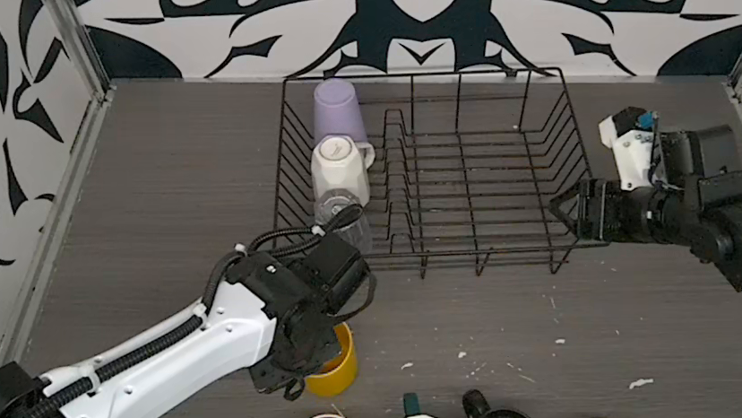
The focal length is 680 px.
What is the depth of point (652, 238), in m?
0.69
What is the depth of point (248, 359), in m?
0.58
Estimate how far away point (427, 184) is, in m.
1.07
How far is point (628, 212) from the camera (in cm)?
70.9
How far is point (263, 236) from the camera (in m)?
0.77
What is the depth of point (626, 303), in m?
0.95
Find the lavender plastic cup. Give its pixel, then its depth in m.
(337, 102), 0.995 m
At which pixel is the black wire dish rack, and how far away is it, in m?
(470, 169), 1.080 m
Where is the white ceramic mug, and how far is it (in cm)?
(336, 161), 95.1 cm
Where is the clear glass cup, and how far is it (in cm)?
(328, 203), 93.9 cm
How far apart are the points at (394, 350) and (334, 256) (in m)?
0.29
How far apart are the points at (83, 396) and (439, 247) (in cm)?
60.8
